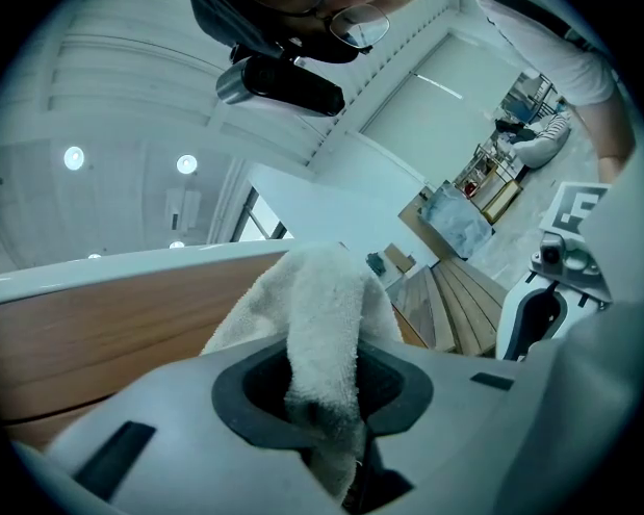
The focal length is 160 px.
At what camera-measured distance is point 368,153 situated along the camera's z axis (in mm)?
2452

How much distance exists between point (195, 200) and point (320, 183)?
4.445 m

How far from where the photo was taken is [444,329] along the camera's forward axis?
62.9cm

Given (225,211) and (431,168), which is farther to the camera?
(225,211)

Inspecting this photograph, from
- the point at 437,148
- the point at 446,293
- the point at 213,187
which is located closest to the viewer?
the point at 446,293

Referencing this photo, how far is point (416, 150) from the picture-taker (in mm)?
2140

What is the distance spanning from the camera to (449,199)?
1.498 m

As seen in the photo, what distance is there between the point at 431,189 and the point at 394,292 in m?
1.704

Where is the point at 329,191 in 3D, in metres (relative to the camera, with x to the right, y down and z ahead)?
(0.147, -1.302, 2.980)

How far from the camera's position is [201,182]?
397.8 cm

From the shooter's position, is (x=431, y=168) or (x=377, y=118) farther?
(x=377, y=118)

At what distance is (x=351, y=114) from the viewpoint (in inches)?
94.42

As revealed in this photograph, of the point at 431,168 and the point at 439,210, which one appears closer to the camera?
the point at 439,210

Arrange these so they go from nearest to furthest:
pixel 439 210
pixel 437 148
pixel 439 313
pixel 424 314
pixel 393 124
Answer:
pixel 439 313 → pixel 424 314 → pixel 439 210 → pixel 437 148 → pixel 393 124

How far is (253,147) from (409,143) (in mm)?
2536

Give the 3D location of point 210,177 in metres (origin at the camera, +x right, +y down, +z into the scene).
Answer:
(-3.557, -2.578, 4.082)

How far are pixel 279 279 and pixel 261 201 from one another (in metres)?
5.192

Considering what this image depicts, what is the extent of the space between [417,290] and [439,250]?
1148 millimetres

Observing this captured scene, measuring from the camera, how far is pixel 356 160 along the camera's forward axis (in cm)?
259.1

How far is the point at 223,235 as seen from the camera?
550.6cm

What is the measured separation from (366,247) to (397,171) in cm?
141.1

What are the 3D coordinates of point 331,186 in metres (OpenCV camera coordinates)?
(0.187, -1.397, 2.940)

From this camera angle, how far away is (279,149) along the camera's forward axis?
2343 millimetres
